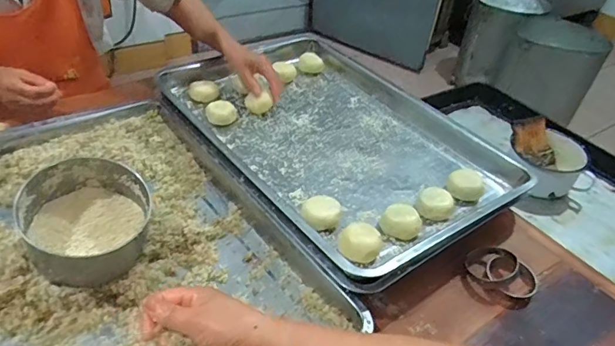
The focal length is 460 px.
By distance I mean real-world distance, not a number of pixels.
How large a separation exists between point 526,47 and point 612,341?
4.927 feet

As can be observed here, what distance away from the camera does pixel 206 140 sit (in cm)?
72.1

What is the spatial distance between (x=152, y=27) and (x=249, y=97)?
59.92 inches

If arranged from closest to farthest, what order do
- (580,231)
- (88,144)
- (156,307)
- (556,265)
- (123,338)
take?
1. (156,307)
2. (123,338)
3. (556,265)
4. (88,144)
5. (580,231)

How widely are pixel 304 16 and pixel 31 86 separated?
2.049 meters

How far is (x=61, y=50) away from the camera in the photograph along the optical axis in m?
0.886

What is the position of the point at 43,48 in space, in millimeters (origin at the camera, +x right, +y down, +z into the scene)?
(-492, -232, 857)

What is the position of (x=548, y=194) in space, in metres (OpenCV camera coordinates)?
(0.478, 0.042, 0.913)

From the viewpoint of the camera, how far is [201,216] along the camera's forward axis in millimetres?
672

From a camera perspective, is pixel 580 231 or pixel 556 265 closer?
pixel 556 265

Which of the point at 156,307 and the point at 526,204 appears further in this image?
the point at 526,204

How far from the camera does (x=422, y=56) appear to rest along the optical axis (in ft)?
7.512

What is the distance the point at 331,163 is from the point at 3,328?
484mm

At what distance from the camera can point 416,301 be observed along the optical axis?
1.940ft

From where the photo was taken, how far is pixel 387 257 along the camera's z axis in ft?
1.958

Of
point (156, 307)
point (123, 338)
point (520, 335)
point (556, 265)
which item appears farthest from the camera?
point (556, 265)

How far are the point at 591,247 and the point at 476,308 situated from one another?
0.356 metres

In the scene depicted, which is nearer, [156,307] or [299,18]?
[156,307]

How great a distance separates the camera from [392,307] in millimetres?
584

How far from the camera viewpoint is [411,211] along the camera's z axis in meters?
0.627

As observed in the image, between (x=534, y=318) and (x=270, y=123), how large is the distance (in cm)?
51.2

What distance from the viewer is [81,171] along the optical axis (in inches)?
22.82

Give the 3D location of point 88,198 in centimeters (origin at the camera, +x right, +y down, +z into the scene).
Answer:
(-28.6, 3.3, 60.0)
